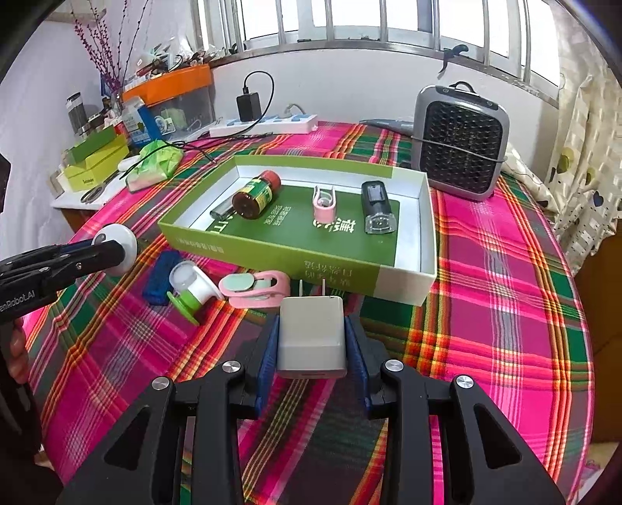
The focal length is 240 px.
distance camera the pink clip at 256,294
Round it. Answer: 15 centimetres.
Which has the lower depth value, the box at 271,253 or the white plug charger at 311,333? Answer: The white plug charger.
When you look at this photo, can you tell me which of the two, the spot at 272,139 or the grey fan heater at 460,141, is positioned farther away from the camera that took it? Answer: The spot at 272,139.
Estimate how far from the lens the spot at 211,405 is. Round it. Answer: 6 centimetres.
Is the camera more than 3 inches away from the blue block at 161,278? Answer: Yes.
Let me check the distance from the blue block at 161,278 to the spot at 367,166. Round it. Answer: 23 centimetres.
